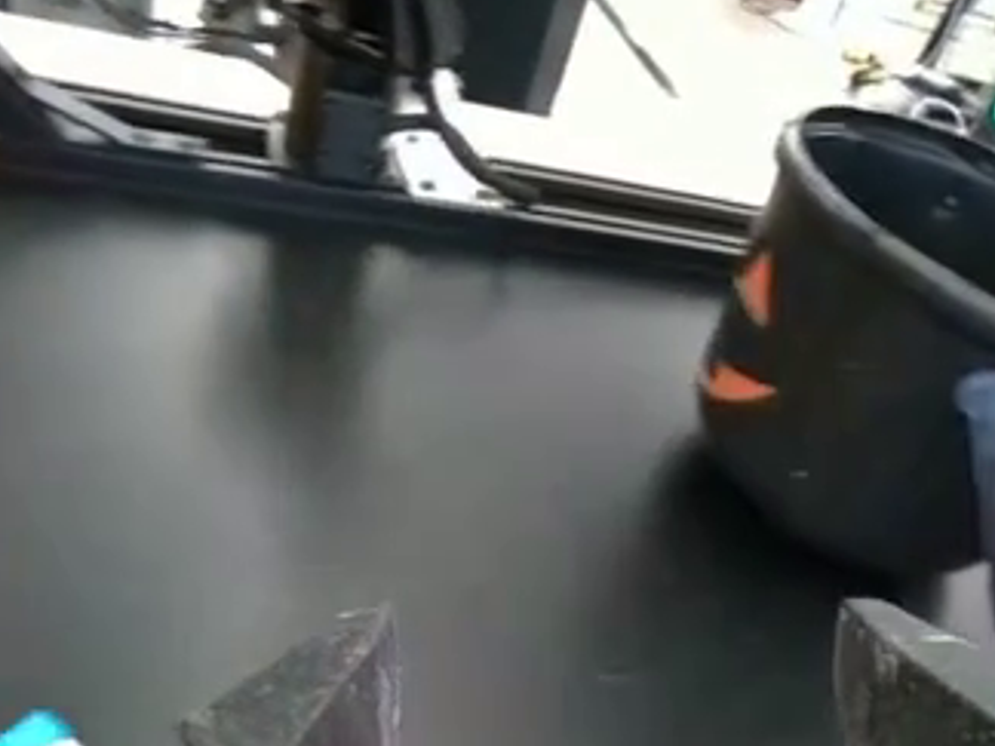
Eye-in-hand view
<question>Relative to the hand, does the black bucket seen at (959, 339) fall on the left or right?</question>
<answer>Hmm, right.</answer>
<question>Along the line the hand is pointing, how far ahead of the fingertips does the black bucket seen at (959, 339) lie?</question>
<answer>Roughly 21.6 centimetres.</answer>
